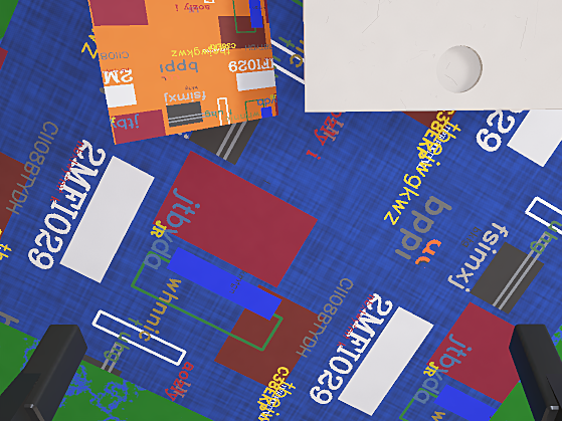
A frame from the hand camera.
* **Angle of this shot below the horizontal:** 73°
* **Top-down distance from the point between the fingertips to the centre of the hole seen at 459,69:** 10 centimetres
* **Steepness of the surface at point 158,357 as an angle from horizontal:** 0°
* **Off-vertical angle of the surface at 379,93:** 90°
